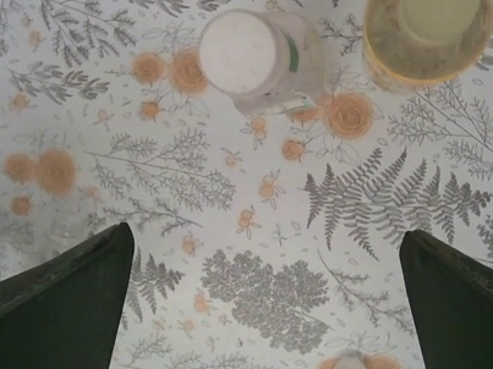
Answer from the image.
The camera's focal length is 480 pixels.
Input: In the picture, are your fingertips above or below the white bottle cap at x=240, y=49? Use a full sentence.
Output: The fingertips appear below the white bottle cap at x=240, y=49 in the picture.
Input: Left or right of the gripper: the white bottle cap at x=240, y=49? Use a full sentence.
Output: To grasp the white bottle cap at x=240, y=49, the jaws have to slide left.
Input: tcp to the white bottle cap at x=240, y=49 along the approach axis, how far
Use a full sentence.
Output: The forward offset of the white bottle cap at x=240, y=49 from the gripper's fingertips along the tool axis is 10.0 cm.
